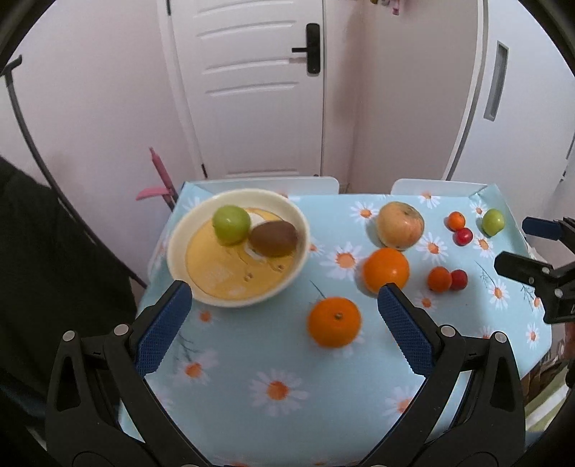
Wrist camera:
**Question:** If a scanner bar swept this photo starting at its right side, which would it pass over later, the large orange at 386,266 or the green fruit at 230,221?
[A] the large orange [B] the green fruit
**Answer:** [B] the green fruit

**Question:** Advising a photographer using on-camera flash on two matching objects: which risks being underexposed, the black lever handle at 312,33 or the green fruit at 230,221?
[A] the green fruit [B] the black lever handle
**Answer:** [B] the black lever handle

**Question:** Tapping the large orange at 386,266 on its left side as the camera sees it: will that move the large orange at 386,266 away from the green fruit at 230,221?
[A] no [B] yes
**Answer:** [B] yes

